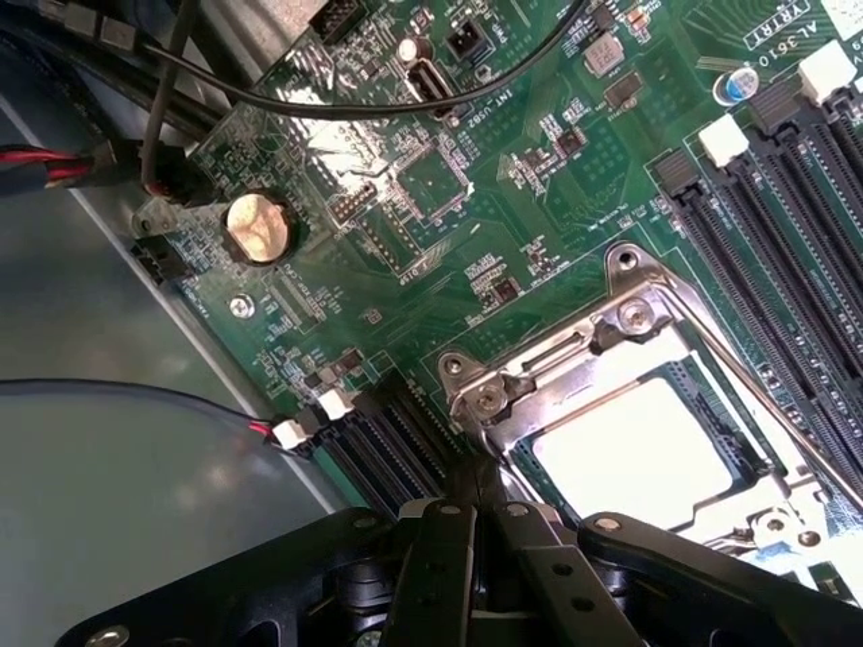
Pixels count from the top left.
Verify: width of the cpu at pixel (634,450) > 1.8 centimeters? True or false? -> True.
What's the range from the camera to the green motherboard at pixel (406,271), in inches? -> Approximately 6.0 inches.
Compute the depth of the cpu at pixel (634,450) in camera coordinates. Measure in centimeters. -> I'd say 14.5 centimeters.
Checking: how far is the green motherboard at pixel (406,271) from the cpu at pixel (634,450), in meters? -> Straight line: 0.081 meters.
